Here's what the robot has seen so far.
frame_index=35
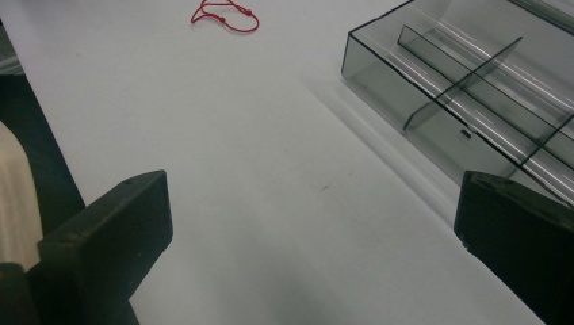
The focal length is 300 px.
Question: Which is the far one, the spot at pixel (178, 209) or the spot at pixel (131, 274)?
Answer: the spot at pixel (178, 209)

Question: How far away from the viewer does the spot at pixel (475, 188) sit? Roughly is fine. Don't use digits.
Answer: eight centimetres

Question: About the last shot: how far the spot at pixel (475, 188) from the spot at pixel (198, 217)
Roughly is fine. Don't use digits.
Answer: fourteen centimetres

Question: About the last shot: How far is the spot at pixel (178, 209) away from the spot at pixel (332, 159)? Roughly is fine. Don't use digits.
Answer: ten centimetres

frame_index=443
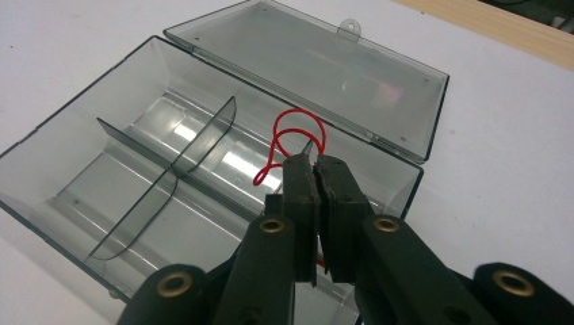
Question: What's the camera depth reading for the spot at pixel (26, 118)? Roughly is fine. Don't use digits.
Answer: twenty-one centimetres

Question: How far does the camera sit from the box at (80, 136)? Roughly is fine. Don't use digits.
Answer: seventeen centimetres

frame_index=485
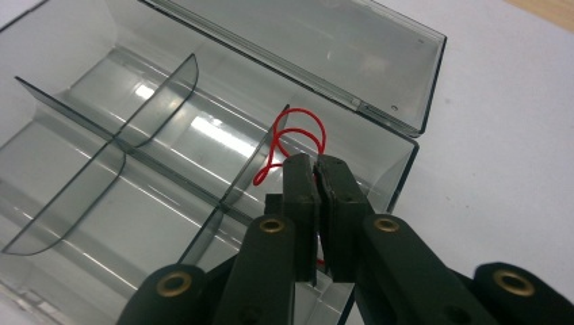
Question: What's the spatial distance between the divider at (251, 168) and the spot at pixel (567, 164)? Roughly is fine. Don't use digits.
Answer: twenty centimetres

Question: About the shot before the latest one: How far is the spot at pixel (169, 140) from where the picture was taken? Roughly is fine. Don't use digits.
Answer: twenty centimetres

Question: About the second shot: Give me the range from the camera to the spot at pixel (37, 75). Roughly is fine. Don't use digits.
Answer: twenty-three centimetres

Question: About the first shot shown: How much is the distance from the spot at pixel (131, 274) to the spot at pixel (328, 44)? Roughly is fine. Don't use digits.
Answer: twenty-two centimetres

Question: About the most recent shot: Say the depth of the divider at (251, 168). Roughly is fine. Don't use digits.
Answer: sixteen centimetres

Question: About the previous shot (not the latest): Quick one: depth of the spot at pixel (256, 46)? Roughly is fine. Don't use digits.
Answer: twenty-five centimetres

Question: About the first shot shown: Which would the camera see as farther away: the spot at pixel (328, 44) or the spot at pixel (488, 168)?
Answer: the spot at pixel (328, 44)

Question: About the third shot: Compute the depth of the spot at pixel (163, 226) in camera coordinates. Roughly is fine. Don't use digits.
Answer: fourteen centimetres

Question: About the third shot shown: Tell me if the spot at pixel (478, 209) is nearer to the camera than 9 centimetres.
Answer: no

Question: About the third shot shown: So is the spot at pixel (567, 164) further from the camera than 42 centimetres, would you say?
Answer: no

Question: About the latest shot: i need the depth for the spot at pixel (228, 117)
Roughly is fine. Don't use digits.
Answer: seventeen centimetres

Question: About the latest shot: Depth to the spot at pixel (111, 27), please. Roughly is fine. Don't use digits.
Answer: seventeen centimetres

